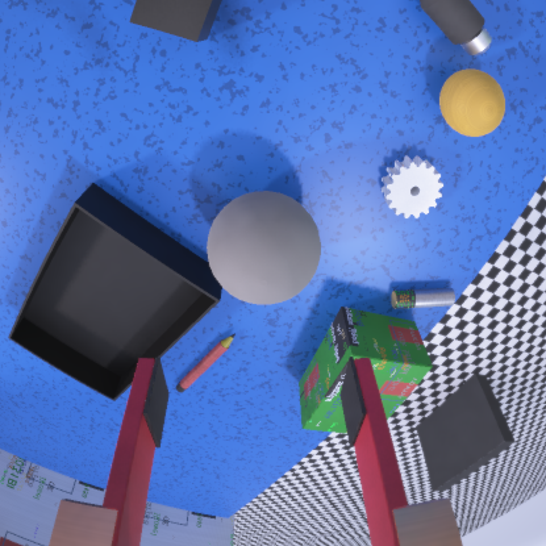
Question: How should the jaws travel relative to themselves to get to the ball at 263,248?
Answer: Right by 0.2 inches, up by 0.1 inches, forward by 3.2 inches

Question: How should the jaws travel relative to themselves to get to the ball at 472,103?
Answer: Right by 4.5 inches, up by 3.0 inches, forward by 4.0 inches

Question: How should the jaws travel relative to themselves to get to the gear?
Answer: Right by 3.7 inches, up by 0.8 inches, forward by 5.1 inches

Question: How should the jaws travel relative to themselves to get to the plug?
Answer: Right by 4.2 inches, up by 4.8 inches, forward by 4.6 inches

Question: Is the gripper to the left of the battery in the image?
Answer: Yes

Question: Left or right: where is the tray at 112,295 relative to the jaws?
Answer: Left

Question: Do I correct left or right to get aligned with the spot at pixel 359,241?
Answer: Right

